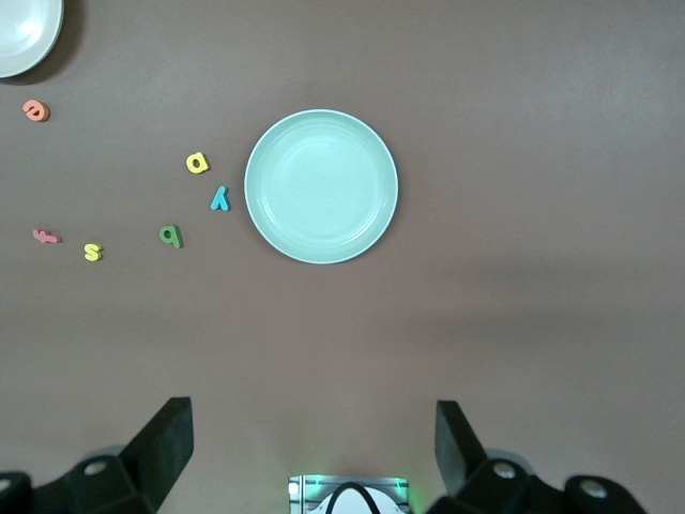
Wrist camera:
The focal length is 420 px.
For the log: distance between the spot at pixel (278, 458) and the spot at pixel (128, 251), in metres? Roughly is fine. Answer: Around 0.40 m.
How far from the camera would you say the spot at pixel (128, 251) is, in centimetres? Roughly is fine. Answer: It's 59 cm away.
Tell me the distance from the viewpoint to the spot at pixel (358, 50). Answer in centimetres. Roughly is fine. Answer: Roughly 52 cm from the viewpoint.
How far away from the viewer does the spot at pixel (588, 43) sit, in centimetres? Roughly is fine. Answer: Depth: 51 cm.
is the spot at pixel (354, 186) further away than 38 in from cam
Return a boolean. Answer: False
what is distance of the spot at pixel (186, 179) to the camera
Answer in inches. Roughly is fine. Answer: About 22 in.
